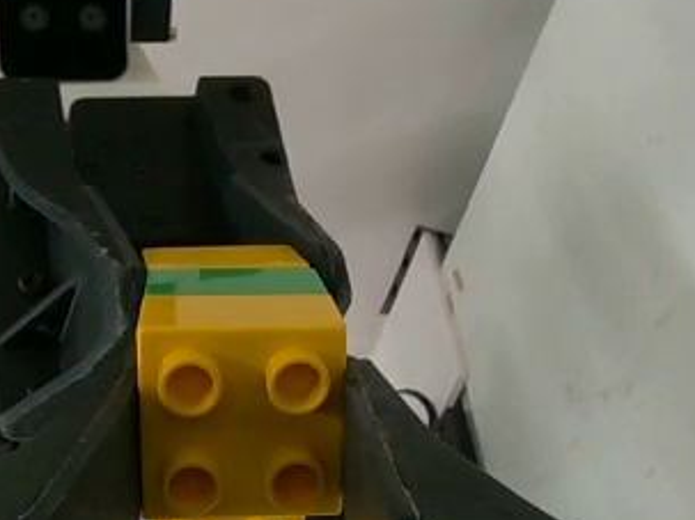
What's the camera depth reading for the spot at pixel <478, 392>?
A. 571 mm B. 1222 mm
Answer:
A
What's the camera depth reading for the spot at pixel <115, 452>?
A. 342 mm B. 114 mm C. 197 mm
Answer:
B
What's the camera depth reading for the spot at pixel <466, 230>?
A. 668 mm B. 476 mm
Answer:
A
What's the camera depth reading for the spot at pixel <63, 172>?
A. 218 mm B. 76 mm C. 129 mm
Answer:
A
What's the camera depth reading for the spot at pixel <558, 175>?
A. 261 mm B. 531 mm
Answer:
B
